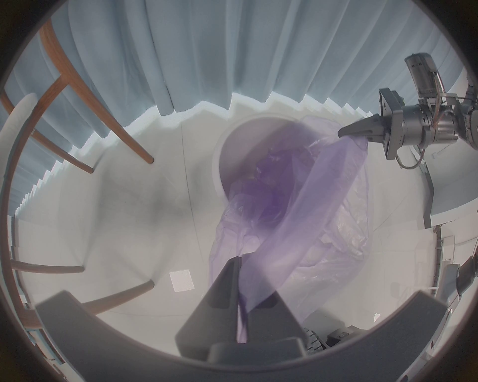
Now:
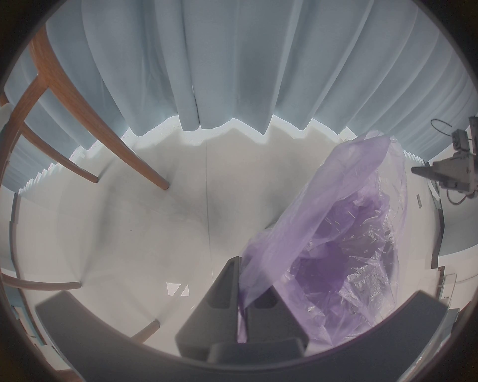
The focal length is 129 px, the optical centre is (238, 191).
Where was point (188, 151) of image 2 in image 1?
[167, 133]
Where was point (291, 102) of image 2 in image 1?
[249, 80]
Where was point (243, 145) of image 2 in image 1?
[212, 121]
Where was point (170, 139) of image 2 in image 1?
[152, 126]
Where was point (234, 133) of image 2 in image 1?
[204, 113]
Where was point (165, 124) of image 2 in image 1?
[146, 114]
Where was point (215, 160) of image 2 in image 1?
[189, 135]
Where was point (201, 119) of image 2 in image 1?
[174, 105]
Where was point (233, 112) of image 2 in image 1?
[201, 95]
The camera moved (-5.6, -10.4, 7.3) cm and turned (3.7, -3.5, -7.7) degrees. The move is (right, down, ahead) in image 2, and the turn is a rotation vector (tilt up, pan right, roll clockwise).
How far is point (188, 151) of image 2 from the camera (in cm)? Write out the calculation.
In image 1: (167, 133)
Lens distortion: too large to triangulate
Depth by eye ≈ 41.1 cm
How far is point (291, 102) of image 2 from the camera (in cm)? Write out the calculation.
In image 1: (249, 80)
Lens distortion: too large to triangulate
Depth by eye ≈ 38.0 cm
